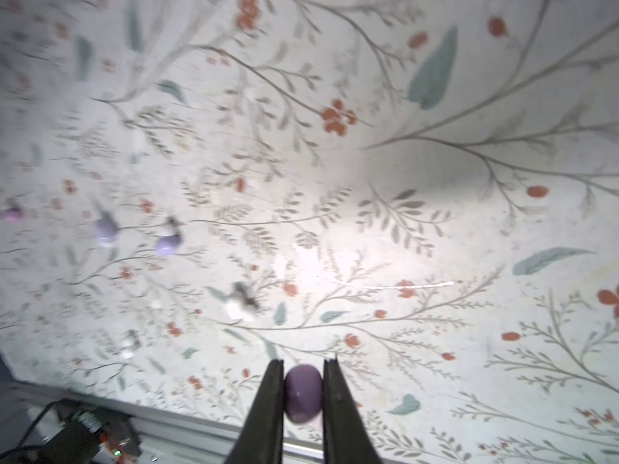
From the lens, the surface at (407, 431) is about 20.0 centimetres away.
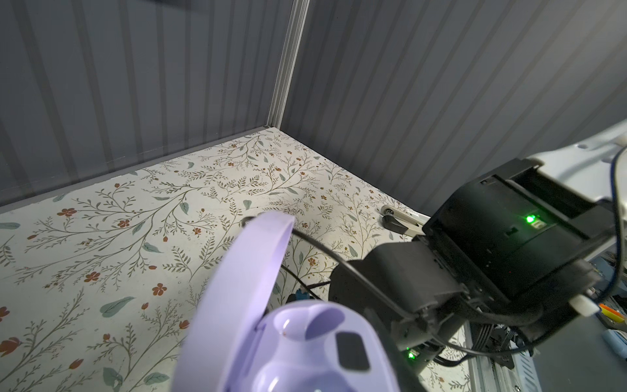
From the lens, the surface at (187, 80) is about 49.3 centimetres away.
